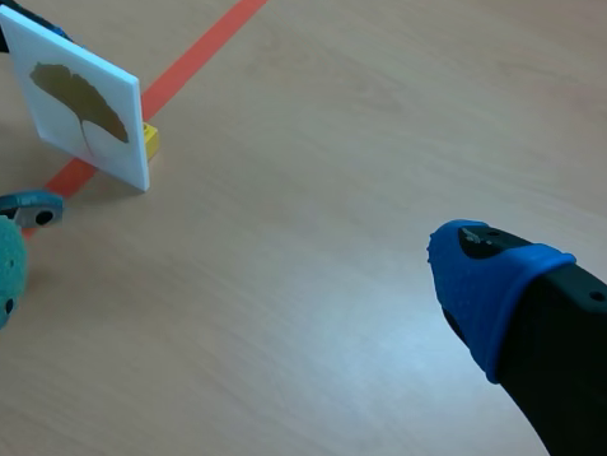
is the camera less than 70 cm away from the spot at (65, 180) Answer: Yes
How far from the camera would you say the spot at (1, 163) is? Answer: 32.8 cm
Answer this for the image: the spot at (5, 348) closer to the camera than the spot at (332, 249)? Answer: Yes
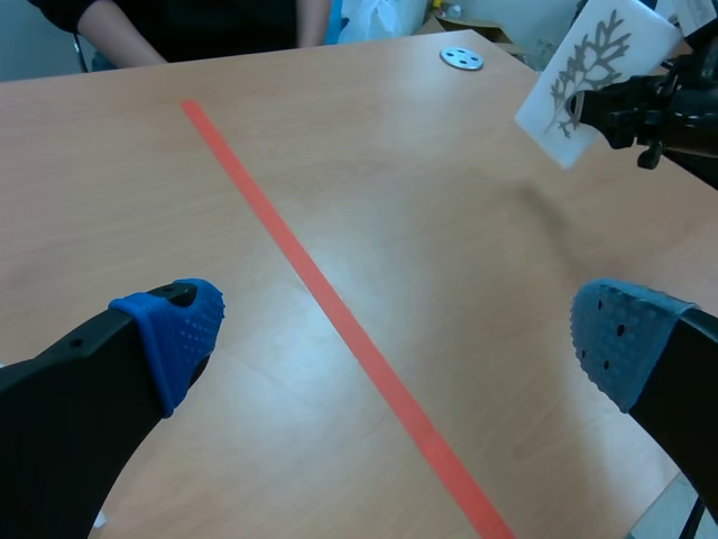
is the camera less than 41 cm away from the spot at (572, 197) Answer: No
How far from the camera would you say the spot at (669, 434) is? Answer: 8.5 cm
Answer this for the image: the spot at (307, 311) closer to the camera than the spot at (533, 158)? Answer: Yes
